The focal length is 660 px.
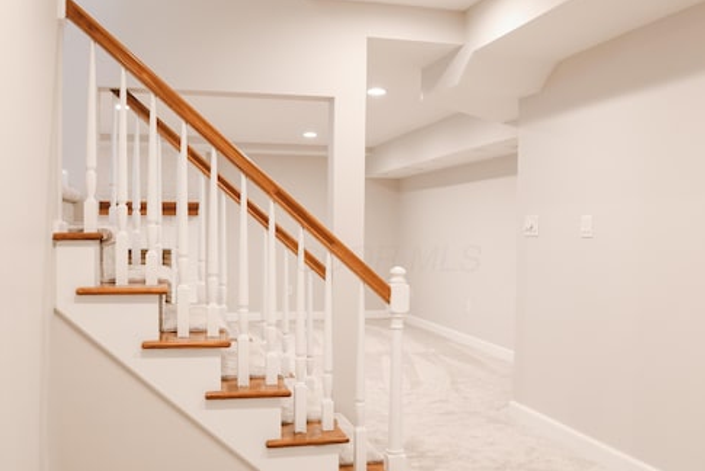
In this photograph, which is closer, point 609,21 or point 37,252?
point 37,252

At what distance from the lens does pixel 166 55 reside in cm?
367

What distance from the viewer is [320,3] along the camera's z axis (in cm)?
376

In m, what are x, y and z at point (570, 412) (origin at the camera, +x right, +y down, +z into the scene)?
(1.21, 0.98, 3.59)

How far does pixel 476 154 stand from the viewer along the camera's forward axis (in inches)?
254

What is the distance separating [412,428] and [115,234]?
87.5 inches

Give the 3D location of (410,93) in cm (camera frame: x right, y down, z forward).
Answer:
(47, -113, 533)

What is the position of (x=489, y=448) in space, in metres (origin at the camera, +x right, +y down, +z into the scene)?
(0.75, 1.17, 3.56)

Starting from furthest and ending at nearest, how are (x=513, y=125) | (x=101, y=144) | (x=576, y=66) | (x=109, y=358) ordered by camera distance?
(x=101, y=144) > (x=513, y=125) > (x=576, y=66) > (x=109, y=358)

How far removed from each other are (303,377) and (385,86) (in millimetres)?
3091

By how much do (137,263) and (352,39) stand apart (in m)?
1.79

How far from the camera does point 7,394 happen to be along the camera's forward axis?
172cm

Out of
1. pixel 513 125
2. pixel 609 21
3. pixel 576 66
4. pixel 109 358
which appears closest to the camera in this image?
pixel 109 358

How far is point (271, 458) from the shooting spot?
8.16 ft

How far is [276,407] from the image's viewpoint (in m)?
2.49

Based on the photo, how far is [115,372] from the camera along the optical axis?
240cm

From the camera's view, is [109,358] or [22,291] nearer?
[22,291]

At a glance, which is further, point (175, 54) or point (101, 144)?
point (101, 144)

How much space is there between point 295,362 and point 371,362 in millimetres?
3522

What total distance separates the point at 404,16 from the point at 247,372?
7.57ft

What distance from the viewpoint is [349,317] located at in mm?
3768

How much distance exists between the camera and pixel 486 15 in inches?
141

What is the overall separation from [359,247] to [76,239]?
5.67ft
